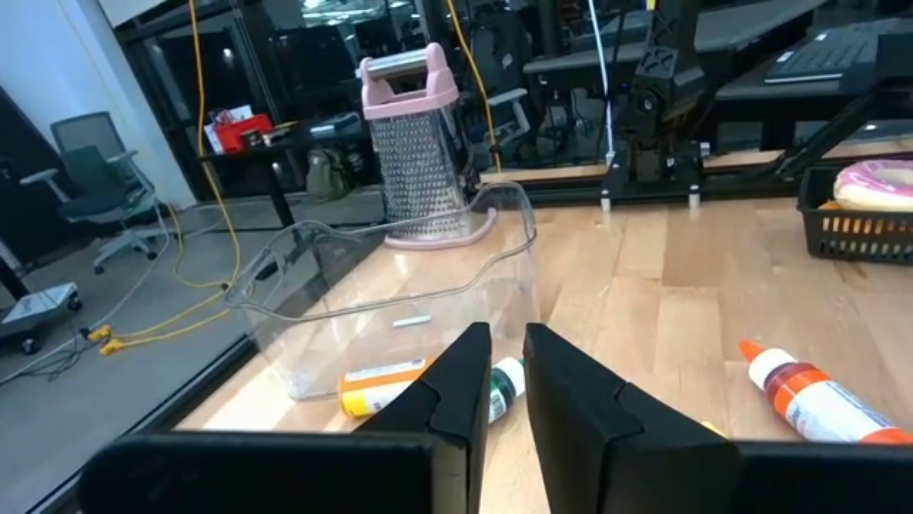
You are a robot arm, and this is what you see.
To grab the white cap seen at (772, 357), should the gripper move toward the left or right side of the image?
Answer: Right
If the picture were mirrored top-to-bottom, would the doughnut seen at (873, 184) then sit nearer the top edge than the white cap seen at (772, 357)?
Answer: No
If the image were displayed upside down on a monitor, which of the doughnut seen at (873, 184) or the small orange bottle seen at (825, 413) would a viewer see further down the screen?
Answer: The doughnut
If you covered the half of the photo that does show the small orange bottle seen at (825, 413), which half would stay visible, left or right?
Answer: Left
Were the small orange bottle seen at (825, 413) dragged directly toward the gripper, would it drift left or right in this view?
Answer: Left
